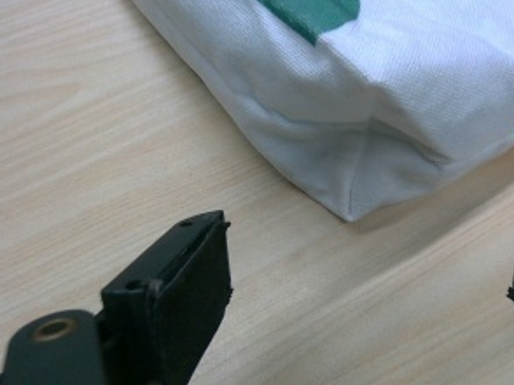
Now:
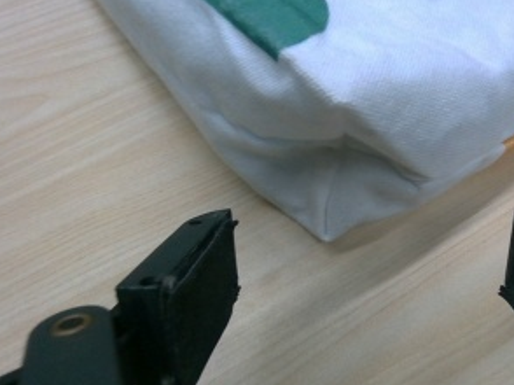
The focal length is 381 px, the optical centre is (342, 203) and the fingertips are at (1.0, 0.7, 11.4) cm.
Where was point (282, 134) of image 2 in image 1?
[313, 117]
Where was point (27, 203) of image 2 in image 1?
[64, 185]
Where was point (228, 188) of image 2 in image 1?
[255, 172]
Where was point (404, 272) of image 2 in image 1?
[423, 251]
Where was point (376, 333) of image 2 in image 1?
[397, 308]
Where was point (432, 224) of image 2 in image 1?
[450, 208]
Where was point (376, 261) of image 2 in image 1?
[396, 241]
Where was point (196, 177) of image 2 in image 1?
[224, 162]
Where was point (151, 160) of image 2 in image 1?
[181, 145]
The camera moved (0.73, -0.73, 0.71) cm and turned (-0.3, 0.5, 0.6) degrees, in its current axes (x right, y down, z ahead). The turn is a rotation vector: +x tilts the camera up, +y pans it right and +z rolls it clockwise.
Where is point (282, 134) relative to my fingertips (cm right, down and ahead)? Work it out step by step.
In image 1: (313, 117)
Lens distortion: small
With the camera's turn undone = (313, 117) rotated by (0.3, -0.5, -0.6) degrees = (309, 115)
Shift in x = 309 - 282 = 27 px
Pixels from centre = 309 - 342 = -33 px
Depth = (focal length * move right - pixels from centre * move ahead) / shift = (381 * 0.73 - (-33) * 0.71) / 27 = (278.13 - (-23.43)) / 27 = 301.56 / 27 = 11.2 cm
Right of the camera = (x - centre x) * depth / focal length = (282 - 342) * 11.2 / 381 = -1.8 cm
Down from the camera = (y - centre y) * depth / focal length = (134 - 203) * 11.2 / 381 = -2.0 cm
From the fingertips = (right, down, depth) - fingertips = (-1.8, -2.0, 11.2) - (1.0, 0.7, 11.4) = (-2.8, -2.7, -0.2) cm
Between the fingers? no
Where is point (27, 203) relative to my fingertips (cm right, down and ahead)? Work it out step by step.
In image 1: (64, 185)
Lens distortion: small
With the camera's turn undone = (64, 185) rotated by (0.3, -0.5, -0.6) degrees = (59, 186)
Shift in x = 59 - 27 = 32 px
Pixels from centre = 59 - 342 = -283 px
Depth = (focal length * move right - pixels from centre * move ahead) / shift = (381 * 0.73 - (-283) * 0.71) / 32 = (278.13 - (-200.93)) / 32 = 479.06 / 32 = 15.0 cm
Right of the camera: about -12.6 cm
Down from the camera: about 0.0 cm
From the fingertips = (right, down, depth) - fingertips = (-12.6, 0.0, 15.0) - (1.0, 0.7, 11.4) = (-13.6, -0.7, 3.6) cm
Between the fingers? no
